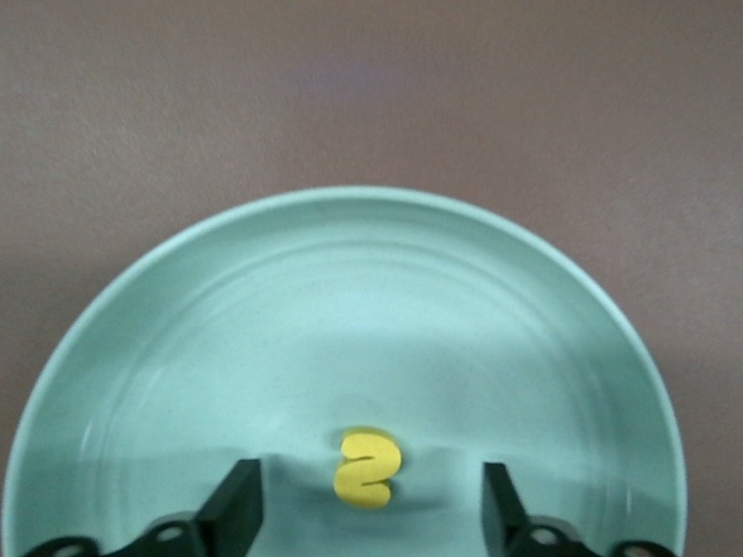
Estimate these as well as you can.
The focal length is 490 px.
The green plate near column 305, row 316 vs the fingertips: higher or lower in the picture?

higher

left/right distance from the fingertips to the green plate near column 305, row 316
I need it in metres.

0.022 m to the left

